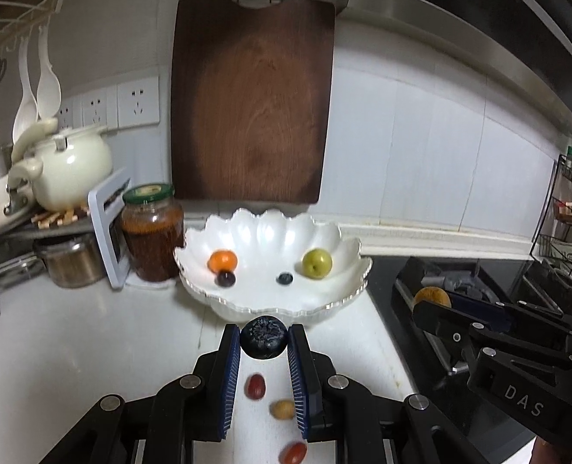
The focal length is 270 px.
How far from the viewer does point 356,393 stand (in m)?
0.065

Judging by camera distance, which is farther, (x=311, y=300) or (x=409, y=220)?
(x=409, y=220)

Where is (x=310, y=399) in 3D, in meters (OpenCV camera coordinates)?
(0.008, 0.047, 0.064)

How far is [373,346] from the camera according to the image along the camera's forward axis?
31.6cm

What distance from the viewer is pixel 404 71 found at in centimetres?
42.3

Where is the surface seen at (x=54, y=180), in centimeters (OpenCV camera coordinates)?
(-33.8, -9.0, 28.2)

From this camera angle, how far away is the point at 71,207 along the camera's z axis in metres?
0.323

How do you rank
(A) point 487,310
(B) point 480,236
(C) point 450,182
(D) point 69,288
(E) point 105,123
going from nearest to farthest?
(A) point 487,310
(D) point 69,288
(E) point 105,123
(C) point 450,182
(B) point 480,236

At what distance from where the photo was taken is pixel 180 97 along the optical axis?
0.388 m

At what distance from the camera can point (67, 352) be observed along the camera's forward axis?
236mm

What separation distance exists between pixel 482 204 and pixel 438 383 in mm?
536

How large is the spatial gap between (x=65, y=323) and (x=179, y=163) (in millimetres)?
330

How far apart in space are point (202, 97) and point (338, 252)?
0.351 metres

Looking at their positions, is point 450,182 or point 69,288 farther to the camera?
point 450,182

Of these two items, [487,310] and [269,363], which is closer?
[487,310]

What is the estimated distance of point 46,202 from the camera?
294 mm

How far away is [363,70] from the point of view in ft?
1.381

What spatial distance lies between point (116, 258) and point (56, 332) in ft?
0.513

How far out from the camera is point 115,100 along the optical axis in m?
0.382

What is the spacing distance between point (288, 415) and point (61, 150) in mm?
458

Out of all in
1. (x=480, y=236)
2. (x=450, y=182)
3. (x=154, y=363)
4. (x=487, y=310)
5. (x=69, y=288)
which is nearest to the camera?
(x=487, y=310)

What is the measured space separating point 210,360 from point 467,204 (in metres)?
0.706

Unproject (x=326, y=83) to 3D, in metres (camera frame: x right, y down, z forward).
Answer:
(0.073, -0.255, 0.403)
